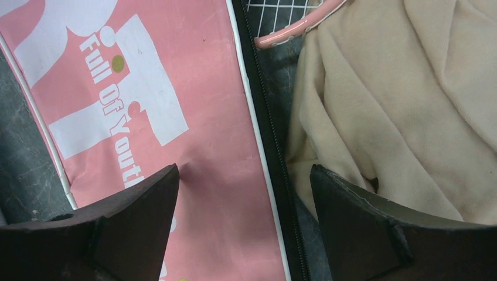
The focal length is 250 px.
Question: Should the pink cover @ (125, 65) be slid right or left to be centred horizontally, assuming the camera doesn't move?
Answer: Right

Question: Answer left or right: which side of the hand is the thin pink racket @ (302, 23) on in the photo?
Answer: Right

